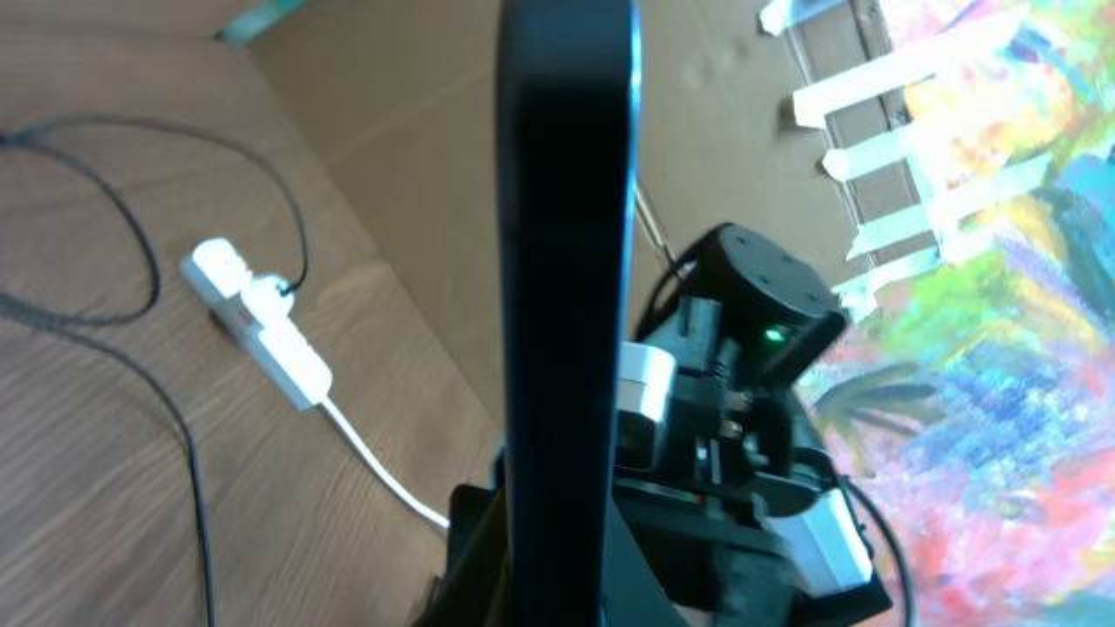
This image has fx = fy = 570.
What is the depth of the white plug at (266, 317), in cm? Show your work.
True size ~ 20.6 cm
Endpoints: (202, 242), (328, 388)
Apparent size = sqrt((328 - 202)**2 + (388 - 242)**2) = 193 px
Depth = focal length * true size / apparent size = 570 * 20.6 / 193 = 60.8 cm
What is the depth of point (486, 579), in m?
0.06
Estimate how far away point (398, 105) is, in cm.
89.3
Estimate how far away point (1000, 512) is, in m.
1.15
